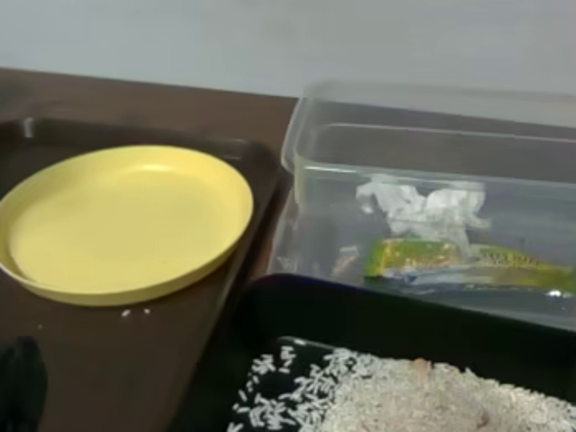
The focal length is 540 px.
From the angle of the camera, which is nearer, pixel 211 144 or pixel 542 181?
pixel 542 181

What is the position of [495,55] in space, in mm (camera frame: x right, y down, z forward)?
(211, -163, 531)

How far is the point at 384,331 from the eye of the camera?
0.301 meters

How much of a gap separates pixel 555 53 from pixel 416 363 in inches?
14.98

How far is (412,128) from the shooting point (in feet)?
1.257

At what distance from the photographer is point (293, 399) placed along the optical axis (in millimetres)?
283

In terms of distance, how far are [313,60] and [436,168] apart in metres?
0.242

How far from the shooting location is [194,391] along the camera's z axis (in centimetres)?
26.0

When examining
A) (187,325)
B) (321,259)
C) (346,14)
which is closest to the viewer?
(187,325)

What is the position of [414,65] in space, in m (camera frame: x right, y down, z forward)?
(0.134, -0.160, 0.557)

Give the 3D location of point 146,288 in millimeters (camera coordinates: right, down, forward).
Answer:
(-86, 44, 331)

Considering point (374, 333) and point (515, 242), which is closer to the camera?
point (374, 333)

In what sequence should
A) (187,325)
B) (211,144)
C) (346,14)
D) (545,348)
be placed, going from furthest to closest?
(346,14), (211,144), (187,325), (545,348)

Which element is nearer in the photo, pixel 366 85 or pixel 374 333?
pixel 374 333

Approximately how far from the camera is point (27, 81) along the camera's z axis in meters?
0.648

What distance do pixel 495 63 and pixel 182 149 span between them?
32.7cm

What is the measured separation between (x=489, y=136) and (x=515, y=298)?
119 mm

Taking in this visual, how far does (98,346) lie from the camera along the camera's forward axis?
31.1 cm

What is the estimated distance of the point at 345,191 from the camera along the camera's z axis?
0.371 metres

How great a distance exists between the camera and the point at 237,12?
57.1 centimetres

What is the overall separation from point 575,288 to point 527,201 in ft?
0.292

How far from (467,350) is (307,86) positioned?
1.267 feet

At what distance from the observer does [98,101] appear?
597mm
